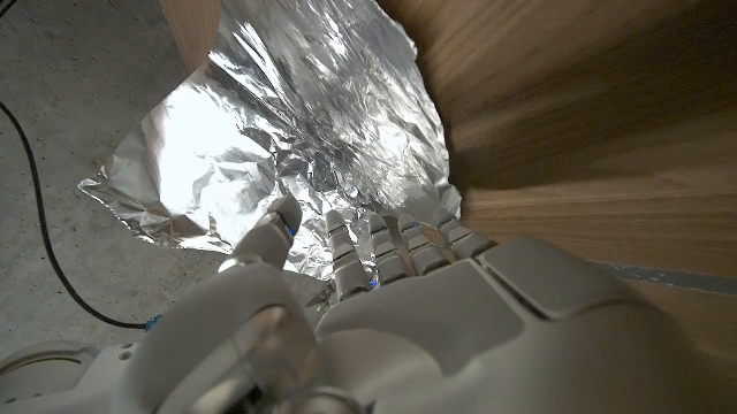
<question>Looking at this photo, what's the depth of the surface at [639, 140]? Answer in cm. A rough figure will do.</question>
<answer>Roughly 13 cm from the viewpoint.</answer>
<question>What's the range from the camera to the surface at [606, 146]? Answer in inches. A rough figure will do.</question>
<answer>Approximately 5 in.</answer>
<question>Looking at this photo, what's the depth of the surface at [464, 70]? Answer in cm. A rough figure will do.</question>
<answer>Looks like 16 cm.</answer>
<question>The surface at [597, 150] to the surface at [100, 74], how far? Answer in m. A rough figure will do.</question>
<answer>Somewhere around 1.01 m.</answer>
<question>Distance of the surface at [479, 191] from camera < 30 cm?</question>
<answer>Yes</answer>
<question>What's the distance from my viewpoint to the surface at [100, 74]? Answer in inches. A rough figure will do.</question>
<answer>The camera is 26 in from the surface at [100, 74].</answer>
